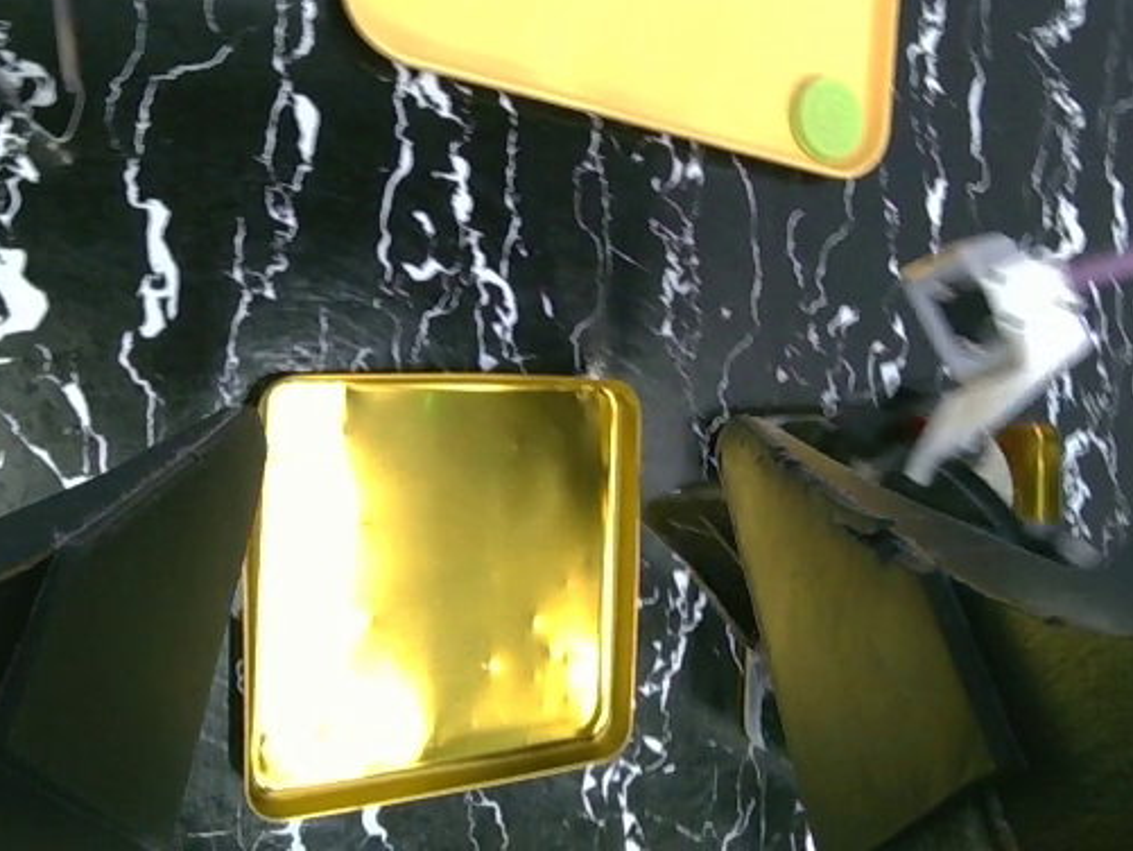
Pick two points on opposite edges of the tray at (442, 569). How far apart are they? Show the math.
Actual size ≈ 17.9 cm
Edge pixels: (442, 376), (442, 791)
Size in pixels = 791 - 376 = 415 px
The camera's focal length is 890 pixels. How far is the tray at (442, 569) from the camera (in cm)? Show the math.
Distance = focal length * actual size / size in pixels = 890 * 17.9 / 415 = 38.4 cm
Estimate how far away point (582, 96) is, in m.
0.42
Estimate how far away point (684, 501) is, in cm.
36.1
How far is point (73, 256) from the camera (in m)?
0.33
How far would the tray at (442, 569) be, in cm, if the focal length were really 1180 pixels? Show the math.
Distance = focal length * actual size / size in pixels = 1180 * 17.9 / 415 = 50.9 cm
